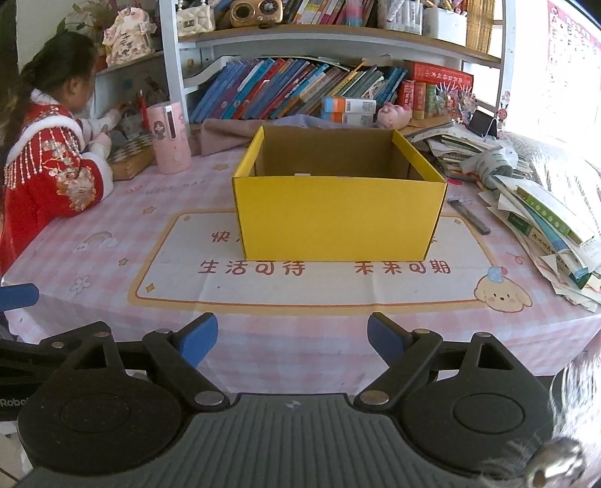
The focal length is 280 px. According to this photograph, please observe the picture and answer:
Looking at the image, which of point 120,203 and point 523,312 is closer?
point 523,312

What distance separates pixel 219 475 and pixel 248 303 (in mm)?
279

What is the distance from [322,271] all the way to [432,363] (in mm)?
272

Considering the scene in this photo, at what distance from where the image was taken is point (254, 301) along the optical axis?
1.020 feet

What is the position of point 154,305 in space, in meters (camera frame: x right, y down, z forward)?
(-0.163, 0.066, 0.306)

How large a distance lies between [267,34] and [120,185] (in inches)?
22.82

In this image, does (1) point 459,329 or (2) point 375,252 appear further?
(2) point 375,252

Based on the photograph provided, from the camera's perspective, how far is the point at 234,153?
0.669m

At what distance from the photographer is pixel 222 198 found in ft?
1.613

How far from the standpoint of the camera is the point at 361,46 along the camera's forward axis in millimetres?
743

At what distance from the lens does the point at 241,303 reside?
0.309 m

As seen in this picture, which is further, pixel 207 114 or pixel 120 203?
pixel 207 114

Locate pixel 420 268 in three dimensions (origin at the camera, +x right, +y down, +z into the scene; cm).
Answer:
(17.2, 2.4, 34.2)

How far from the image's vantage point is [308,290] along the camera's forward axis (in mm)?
322

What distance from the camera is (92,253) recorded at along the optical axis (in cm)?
38.3

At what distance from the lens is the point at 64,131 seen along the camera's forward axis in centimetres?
40.5

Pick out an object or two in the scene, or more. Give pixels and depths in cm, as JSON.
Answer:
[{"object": "pink cylinder", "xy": [169, 139], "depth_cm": 54.2}, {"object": "yellow box", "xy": [338, 222], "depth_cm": 31.6}, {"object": "bookshelf", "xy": [301, 86], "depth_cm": 71.1}, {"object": "table", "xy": [113, 263], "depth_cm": 36.4}, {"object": "chessboard", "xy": [132, 154], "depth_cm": 60.0}]

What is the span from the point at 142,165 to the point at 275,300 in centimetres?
55.1
